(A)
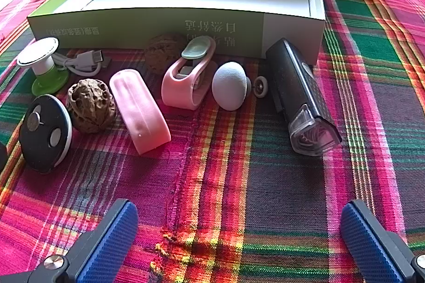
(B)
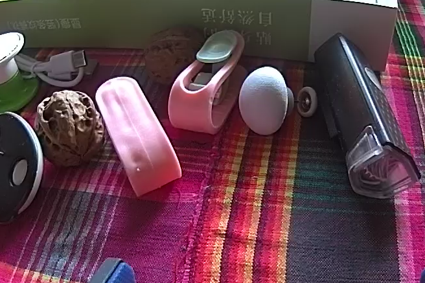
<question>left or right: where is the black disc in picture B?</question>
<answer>left</answer>
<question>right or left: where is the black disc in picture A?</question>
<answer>left</answer>
